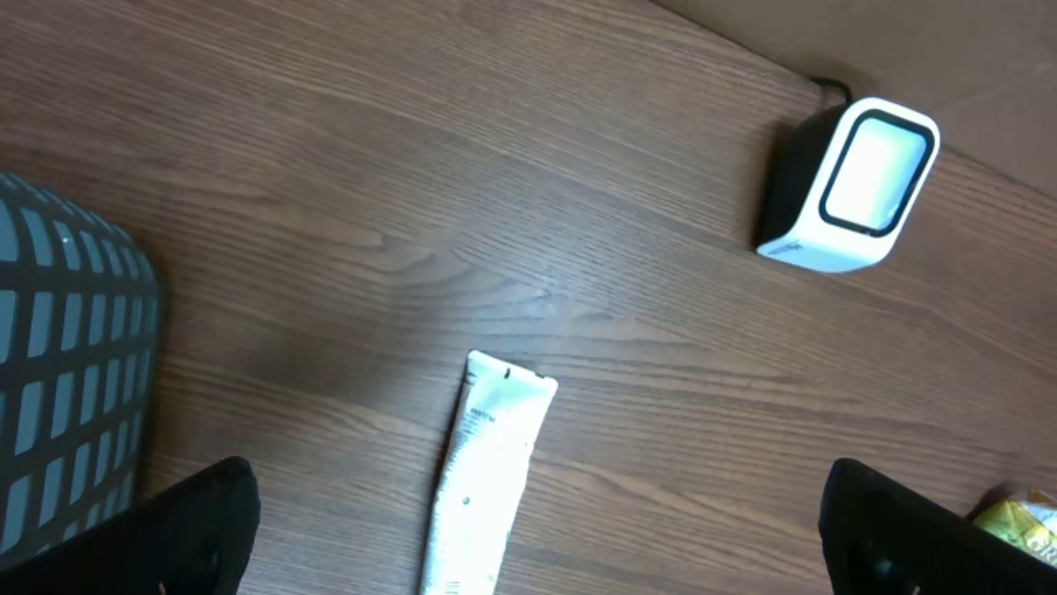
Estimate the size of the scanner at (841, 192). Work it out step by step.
True size ~ 13.5 cm
Edges: (816, 269), (873, 98)
Size in pixels = sqrt((873 - 816)**2 + (269 - 98)**2) = 180 px
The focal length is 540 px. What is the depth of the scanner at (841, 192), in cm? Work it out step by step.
Depth = focal length * true size / size in pixels = 540 * 13.5 / 180 = 40.5 cm
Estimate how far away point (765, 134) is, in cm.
45.9
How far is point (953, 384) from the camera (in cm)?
50.7
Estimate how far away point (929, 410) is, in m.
0.501
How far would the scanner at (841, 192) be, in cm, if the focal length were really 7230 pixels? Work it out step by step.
Depth = focal length * true size / size in pixels = 7230 * 13.5 / 180 = 542.2 cm
